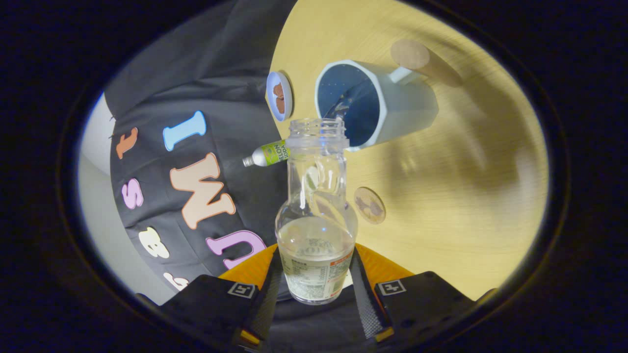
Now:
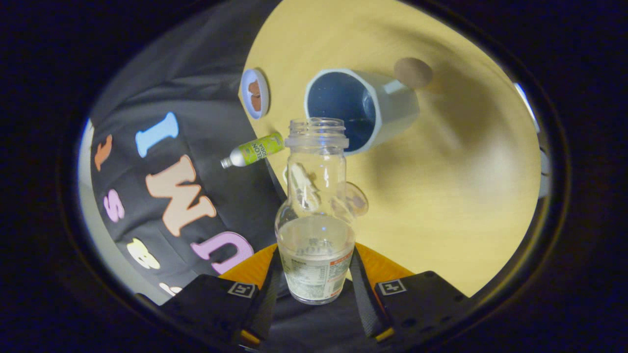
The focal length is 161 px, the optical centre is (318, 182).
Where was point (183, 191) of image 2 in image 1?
[206, 187]
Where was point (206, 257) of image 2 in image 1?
[219, 252]
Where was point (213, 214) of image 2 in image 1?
[232, 211]
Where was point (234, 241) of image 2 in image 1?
[250, 240]
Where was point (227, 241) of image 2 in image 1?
[243, 239]
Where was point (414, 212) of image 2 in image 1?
[430, 222]
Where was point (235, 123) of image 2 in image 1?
[262, 125]
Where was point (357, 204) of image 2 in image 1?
[374, 211]
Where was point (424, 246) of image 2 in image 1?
[437, 260]
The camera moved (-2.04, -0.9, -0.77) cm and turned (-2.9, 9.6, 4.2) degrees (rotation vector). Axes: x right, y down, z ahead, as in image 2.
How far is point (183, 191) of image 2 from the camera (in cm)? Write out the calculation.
In image 1: (206, 187)
Lens distortion: too large to triangulate
Depth by eye ≈ 57.4 cm
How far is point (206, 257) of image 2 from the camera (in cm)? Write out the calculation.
In image 1: (219, 252)
Lens distortion: too large to triangulate
Depth by eye ≈ 60.7 cm
